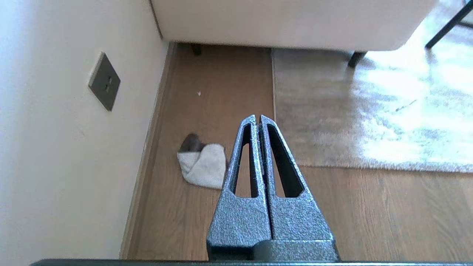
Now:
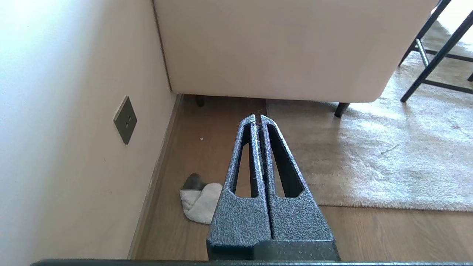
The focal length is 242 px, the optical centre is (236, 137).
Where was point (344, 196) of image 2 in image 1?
[352, 157]
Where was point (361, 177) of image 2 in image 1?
[371, 136]
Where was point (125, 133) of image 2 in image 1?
[106, 98]
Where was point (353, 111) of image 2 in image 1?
[369, 61]
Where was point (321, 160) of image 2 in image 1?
[330, 118]
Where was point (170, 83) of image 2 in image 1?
[160, 29]
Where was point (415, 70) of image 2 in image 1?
[447, 7]
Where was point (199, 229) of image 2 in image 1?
[199, 192]
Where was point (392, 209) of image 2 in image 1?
[401, 171]
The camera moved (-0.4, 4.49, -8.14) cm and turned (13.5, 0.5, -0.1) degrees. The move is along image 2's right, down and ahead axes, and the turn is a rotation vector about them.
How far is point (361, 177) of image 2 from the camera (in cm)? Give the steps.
In image 1: (371, 136)
Lens distortion: small
Corrected for the turn = (371, 136) rotated by (-13.5, -0.5, 0.1) degrees = (372, 194)
Parallax in y = 194 − 177 = 17 px
Pixels from centre = 194 − 137 = 57 px
Depth = (focal length × move down − pixels from centre × move ahead) / parallax = (242 × 4.49 − 57 × (-8.14)) / 17 = (1086.58 − (-463.98)) / 17 = 1550.56 / 17 = 91.2 cm
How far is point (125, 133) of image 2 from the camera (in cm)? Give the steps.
In image 1: (106, 98)
Lens distortion: small
Corrected for the turn = (106, 98) rotated by (-13.5, -0.5, 0.1) degrees = (105, 155)
Parallax in y = 155 − 133 = 22 px
Pixels from centre = 155 − 137 = 18 px
Depth = (focal length × move down − pixels from centre × move ahead) / parallax = (242 × 4.49 − 18 × (-8.14)) / 22 = (1086.58 − (-146.52)) / 22 = 1233.1 / 22 = 56.0 cm
